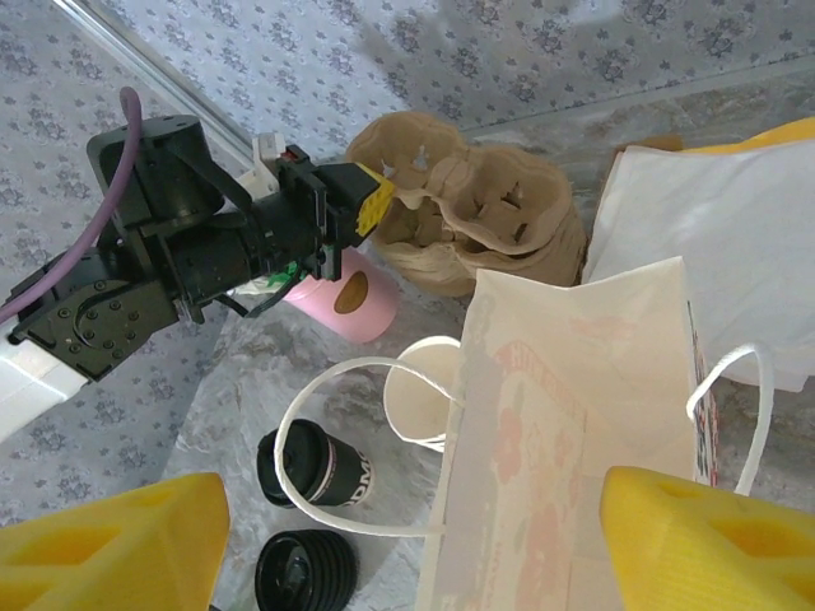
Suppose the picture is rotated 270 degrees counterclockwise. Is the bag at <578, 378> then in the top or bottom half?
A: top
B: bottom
B
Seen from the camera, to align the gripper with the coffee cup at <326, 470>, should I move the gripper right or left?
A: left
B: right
A
